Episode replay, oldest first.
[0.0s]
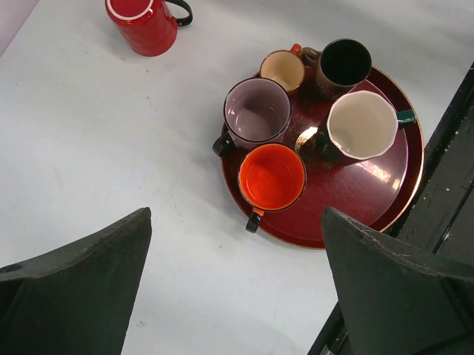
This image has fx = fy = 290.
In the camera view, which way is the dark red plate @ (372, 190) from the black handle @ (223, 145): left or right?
Right
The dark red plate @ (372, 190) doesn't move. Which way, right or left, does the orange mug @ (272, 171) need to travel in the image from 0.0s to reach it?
Right
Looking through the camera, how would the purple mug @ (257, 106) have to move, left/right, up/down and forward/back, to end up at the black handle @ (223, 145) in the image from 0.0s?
0.05 m left, 0.07 m down, 0.07 m back
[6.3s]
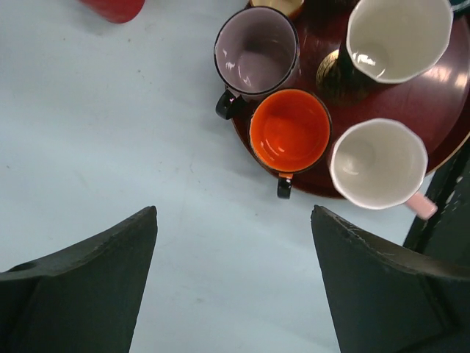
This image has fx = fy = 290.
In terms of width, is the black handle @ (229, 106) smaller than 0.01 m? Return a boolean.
False
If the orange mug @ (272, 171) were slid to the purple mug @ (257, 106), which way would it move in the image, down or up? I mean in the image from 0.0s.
Up
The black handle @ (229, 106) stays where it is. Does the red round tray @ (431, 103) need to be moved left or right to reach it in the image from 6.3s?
Left
